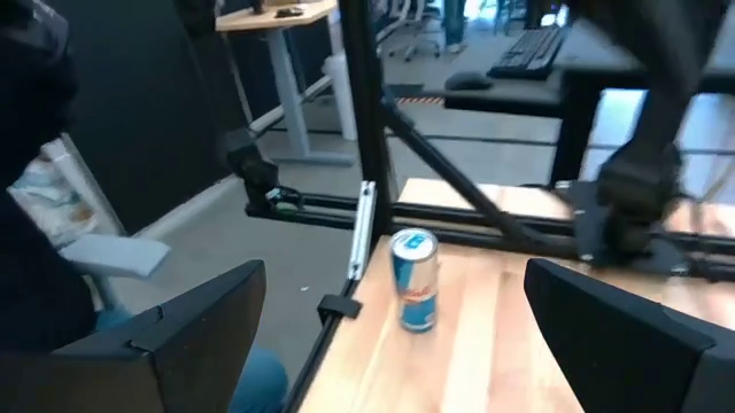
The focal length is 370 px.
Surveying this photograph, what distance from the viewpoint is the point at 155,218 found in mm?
2231

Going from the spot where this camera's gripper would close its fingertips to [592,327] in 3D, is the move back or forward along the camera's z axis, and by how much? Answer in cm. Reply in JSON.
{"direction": "back", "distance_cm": 2.9}

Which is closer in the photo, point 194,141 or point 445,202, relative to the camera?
point 445,202

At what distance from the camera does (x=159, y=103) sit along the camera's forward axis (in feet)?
6.95

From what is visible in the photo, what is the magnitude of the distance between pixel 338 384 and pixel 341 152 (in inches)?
94.93

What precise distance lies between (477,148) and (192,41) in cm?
232.8

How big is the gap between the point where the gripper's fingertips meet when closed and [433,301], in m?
0.36

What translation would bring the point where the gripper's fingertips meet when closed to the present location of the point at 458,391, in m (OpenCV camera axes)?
(0.094, 0.185, 0.298)

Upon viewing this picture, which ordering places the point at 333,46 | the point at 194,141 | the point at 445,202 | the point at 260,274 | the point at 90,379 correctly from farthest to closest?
the point at 333,46 → the point at 194,141 → the point at 445,202 → the point at 260,274 → the point at 90,379

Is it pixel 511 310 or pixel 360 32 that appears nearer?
pixel 360 32

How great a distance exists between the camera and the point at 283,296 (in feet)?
5.55

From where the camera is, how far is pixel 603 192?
0.49 metres

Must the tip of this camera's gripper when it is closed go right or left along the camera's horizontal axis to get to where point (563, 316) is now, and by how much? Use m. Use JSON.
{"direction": "right", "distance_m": 0.038}

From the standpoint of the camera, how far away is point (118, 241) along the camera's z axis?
2.815 ft

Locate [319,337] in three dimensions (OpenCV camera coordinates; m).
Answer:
(-0.058, 0.168, 0.479)

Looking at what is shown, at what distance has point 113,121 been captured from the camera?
1.93 meters

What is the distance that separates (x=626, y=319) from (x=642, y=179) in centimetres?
47.2

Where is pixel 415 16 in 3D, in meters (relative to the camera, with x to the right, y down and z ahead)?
(0.646, -2.435, 4.657)

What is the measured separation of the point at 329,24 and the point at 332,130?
3.522ft

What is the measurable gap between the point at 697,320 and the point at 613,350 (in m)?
0.01

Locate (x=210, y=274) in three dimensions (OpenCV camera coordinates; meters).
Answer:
(-0.771, 0.332, 1.852)

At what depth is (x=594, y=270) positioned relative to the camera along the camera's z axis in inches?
20.60

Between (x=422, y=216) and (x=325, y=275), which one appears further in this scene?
(x=325, y=275)

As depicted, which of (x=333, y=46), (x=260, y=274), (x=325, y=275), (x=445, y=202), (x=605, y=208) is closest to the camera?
(x=260, y=274)

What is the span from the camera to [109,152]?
1.95 metres

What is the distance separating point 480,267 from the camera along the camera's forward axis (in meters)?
0.56

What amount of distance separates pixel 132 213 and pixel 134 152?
0.35m
